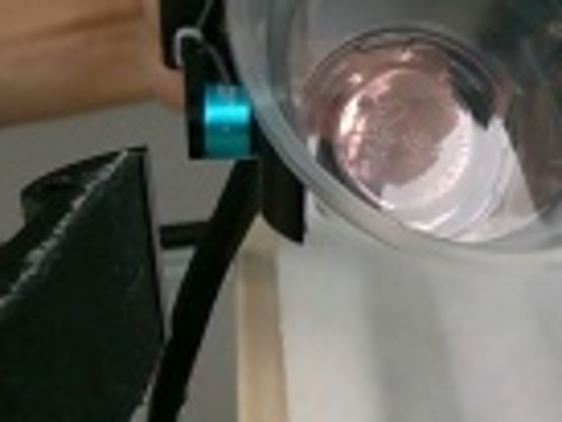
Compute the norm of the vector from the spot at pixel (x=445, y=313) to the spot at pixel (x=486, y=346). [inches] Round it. 1 inch
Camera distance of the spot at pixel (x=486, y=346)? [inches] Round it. 13 inches
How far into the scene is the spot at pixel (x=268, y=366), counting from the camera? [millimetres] 333 millimetres
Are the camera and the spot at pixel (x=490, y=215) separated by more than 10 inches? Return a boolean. false
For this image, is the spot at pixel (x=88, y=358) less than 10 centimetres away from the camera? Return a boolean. true
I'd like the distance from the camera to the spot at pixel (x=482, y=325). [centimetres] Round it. 33 centimetres
